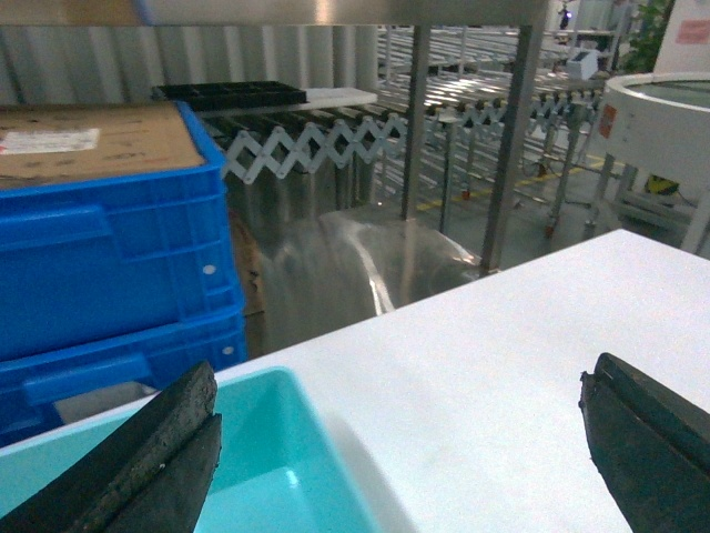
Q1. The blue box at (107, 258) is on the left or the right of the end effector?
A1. Left

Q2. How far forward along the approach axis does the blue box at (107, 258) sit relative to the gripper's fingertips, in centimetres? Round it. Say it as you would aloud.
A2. Twenty-nine centimetres

